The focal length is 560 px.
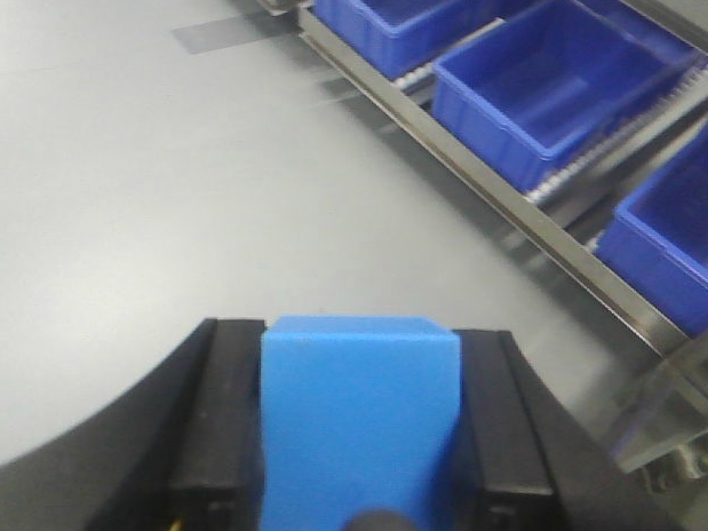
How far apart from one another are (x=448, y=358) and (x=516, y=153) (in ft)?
3.936

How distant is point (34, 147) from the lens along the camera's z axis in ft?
4.884

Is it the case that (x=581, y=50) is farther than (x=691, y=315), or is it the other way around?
(x=581, y=50)

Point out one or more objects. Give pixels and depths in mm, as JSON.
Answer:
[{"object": "matte mid-blue cube", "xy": [360, 441], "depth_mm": 108}]

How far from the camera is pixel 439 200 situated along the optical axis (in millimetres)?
1583

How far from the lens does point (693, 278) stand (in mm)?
1024

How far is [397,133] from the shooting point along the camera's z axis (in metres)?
1.729

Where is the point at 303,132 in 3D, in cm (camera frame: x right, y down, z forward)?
(-14.4, -38.2, 159.8)

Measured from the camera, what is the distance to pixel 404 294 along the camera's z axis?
1371mm

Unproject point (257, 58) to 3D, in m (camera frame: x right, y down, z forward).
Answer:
(-0.304, -0.655, 1.765)

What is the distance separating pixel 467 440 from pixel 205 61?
71.74 inches

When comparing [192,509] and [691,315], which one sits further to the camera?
[691,315]

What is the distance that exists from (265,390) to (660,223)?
1433 mm

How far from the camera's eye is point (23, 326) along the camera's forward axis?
4.031 feet

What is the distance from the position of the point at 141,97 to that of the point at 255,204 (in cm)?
53.8

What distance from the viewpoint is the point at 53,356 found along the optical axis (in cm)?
119.7

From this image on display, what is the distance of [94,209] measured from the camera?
138.5 cm

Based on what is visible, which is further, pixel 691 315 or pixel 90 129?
pixel 90 129
